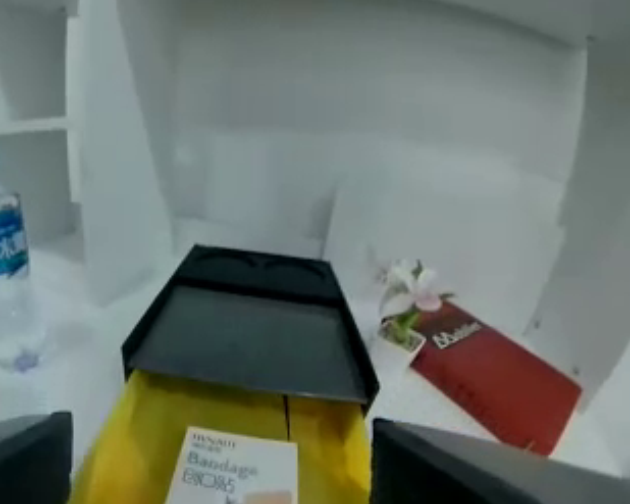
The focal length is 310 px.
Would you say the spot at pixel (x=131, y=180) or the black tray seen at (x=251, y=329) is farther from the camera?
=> the spot at pixel (x=131, y=180)
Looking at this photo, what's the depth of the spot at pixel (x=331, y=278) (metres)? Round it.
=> 0.42 m
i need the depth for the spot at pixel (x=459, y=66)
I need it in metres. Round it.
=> 0.49 m
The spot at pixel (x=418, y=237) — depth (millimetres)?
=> 523 mm
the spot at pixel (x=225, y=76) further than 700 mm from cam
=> no
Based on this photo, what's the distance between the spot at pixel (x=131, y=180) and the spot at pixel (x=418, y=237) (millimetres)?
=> 456 mm
